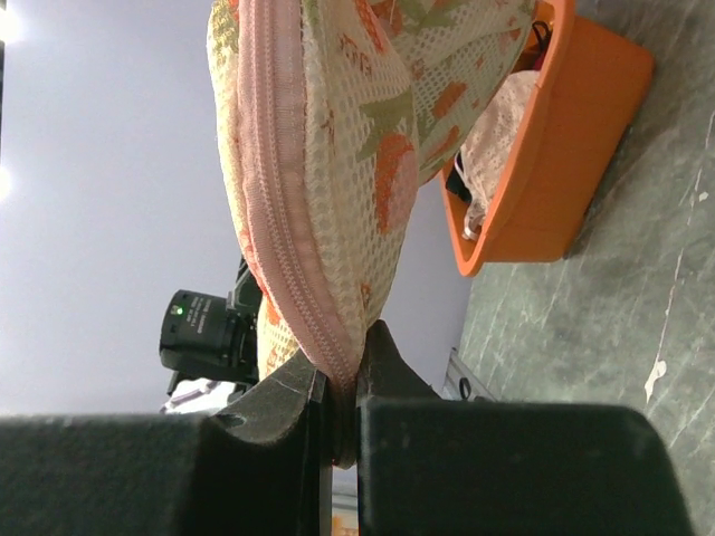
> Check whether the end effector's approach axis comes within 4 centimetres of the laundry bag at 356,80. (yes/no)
No
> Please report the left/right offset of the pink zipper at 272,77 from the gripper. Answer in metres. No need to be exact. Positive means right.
-0.01
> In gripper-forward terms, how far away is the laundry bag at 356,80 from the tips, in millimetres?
14
